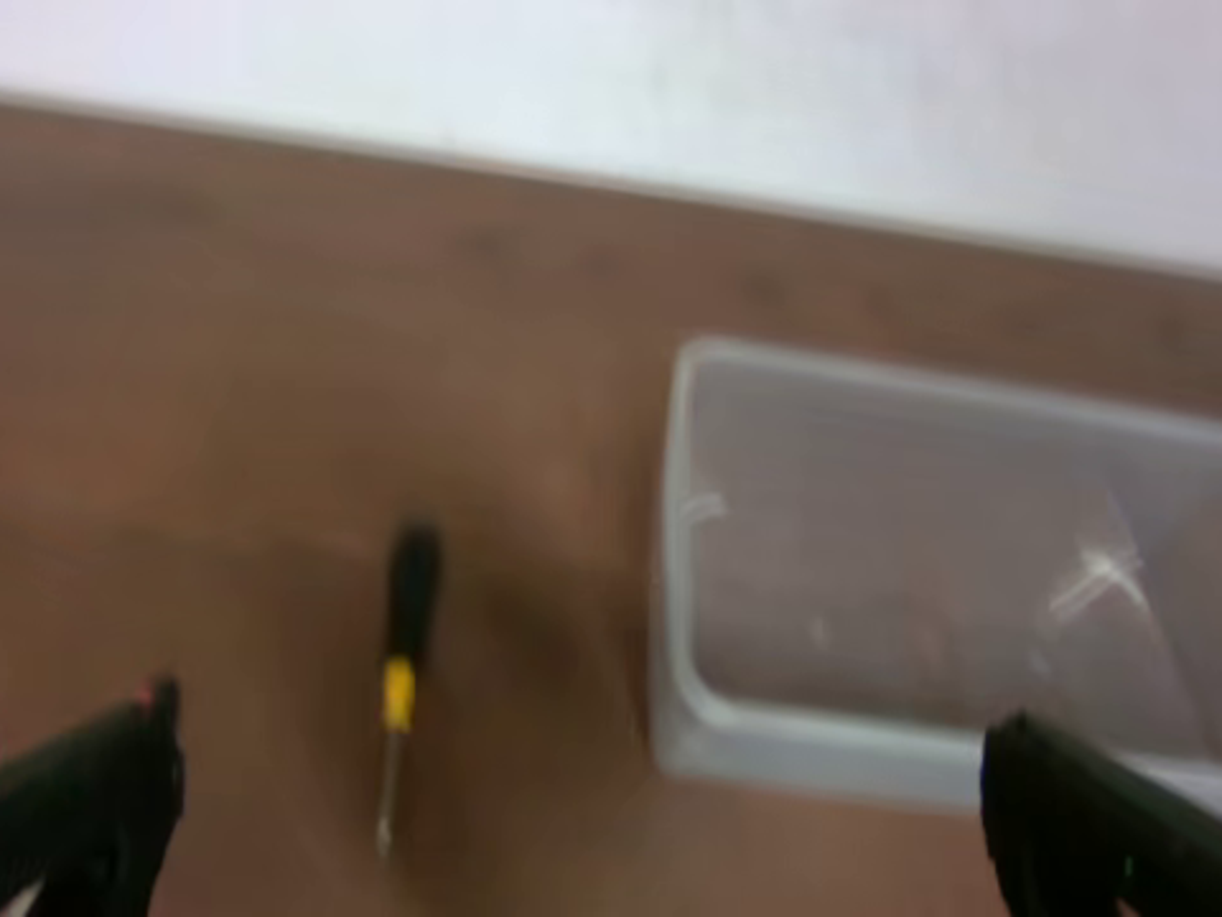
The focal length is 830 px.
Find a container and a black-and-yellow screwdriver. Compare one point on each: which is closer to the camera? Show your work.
Container: at (966, 548), depth ≈ 46.4 cm
Black-and-yellow screwdriver: at (416, 556), depth ≈ 40.5 cm
Depths: 40.5 < 46.4
Closer: black-and-yellow screwdriver
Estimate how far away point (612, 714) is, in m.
0.38
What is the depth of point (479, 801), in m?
0.34
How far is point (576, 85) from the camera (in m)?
0.57
